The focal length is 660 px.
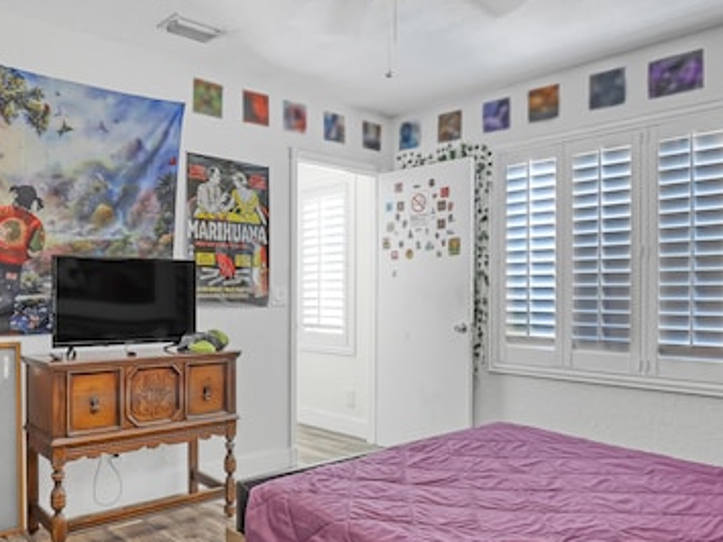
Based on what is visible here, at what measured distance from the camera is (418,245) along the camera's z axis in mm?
4812

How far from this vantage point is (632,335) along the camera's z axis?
3.81 meters

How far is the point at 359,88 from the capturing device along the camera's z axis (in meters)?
4.43

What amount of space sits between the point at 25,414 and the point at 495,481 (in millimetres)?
2270

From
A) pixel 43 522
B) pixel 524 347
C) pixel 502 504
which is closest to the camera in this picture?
pixel 502 504

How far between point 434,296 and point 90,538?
8.81 feet

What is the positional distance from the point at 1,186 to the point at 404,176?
2761mm

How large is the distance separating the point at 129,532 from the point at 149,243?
153 cm

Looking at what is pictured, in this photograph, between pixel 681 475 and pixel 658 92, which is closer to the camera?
pixel 681 475

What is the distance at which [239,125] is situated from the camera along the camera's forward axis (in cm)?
410

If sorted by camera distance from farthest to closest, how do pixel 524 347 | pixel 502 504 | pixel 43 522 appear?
1. pixel 524 347
2. pixel 43 522
3. pixel 502 504

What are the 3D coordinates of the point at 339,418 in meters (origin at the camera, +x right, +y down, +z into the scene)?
(-0.20, 1.26, 5.58)

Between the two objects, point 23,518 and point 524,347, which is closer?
point 23,518

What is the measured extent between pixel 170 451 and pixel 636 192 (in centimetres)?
300

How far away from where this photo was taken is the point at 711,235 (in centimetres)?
355

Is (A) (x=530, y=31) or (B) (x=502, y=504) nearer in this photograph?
(B) (x=502, y=504)

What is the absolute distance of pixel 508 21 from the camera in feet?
11.2

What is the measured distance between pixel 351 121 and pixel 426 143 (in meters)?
0.57

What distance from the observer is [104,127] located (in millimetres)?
3442

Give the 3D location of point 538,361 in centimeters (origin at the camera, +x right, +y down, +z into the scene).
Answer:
(109, 57, 420)

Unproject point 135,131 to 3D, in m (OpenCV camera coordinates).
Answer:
(-1.26, -0.77, 3.57)

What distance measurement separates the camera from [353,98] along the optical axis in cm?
465

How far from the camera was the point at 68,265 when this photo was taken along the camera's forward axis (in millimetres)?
2996
